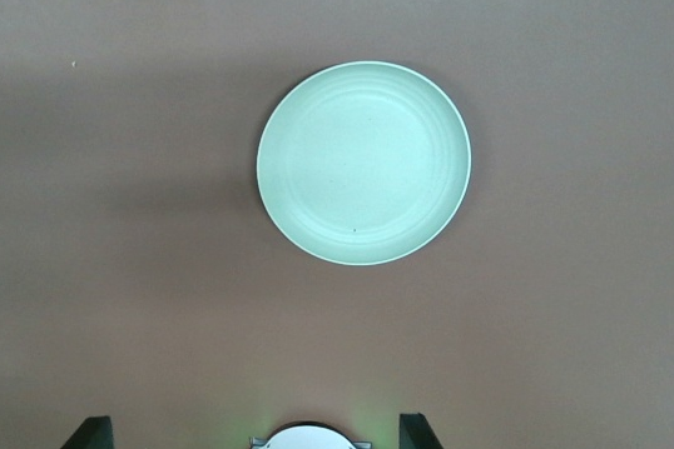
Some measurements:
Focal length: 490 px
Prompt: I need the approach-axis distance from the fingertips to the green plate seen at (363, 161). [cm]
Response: About 38.1 cm.

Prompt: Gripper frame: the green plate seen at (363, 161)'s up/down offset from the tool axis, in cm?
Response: Up: 11.0 cm.

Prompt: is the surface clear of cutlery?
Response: Yes, no cutlery in view.

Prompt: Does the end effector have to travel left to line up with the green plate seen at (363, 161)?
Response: Nope.

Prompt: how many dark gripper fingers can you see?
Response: There are two dark gripper fingers in view.

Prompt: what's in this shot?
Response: A round, pale mint-green plate on a plain brownish-grey surface, with parts of the gripper showing along the bottom edge.

